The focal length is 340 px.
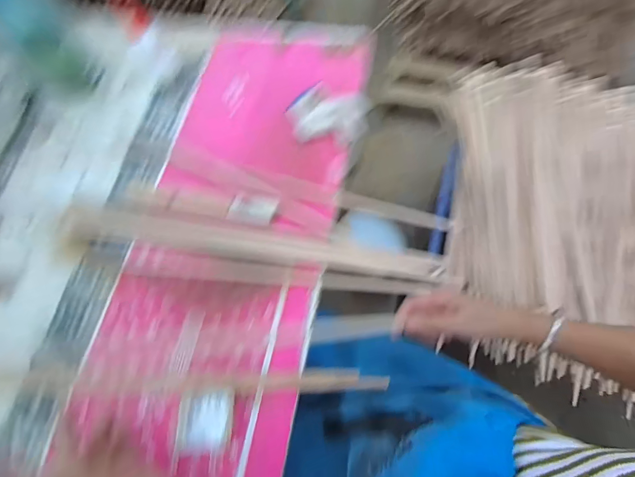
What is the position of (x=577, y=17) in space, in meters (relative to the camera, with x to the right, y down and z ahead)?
(0.910, -0.770, 1.200)

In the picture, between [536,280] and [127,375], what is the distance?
78.3cm

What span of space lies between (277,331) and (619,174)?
0.874 m

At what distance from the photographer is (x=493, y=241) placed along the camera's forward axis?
750 millimetres

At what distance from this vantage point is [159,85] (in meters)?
0.743

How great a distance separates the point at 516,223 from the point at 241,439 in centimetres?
70.8

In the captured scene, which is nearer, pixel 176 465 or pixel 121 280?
pixel 176 465

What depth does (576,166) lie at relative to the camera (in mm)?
791

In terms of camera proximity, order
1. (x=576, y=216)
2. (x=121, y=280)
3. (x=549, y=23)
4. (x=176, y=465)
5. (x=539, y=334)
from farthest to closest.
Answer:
(x=549, y=23)
(x=576, y=216)
(x=121, y=280)
(x=176, y=465)
(x=539, y=334)

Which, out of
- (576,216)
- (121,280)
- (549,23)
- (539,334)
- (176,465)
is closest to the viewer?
(539,334)

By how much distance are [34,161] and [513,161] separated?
3.456ft

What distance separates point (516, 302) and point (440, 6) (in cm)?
116.9

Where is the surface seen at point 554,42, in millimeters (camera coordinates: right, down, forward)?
(883, -726, 1275)

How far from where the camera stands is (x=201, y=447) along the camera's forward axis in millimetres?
485

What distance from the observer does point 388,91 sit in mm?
1424

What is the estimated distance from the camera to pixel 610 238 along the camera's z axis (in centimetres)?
73.4

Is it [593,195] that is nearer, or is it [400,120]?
[593,195]

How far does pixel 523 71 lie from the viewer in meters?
0.906

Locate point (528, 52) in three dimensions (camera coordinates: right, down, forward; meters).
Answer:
(0.816, -0.713, 1.325)

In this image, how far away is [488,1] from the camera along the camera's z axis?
1.240 meters

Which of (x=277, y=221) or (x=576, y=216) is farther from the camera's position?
(x=576, y=216)

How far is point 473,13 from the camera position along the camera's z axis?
4.210ft

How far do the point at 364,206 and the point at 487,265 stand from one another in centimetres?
33.5
